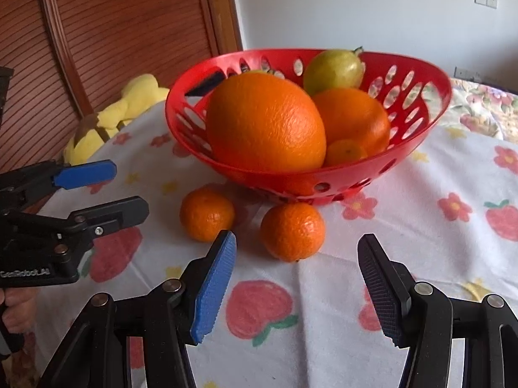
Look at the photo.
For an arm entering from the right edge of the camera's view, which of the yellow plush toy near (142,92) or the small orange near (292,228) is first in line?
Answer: the small orange
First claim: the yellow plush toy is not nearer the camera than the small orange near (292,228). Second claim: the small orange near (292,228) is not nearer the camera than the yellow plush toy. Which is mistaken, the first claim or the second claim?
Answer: the second claim
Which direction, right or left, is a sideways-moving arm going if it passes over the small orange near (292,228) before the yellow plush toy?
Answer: left
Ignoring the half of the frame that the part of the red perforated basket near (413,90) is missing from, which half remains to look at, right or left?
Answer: right
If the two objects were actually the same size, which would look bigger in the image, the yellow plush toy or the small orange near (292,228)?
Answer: the small orange
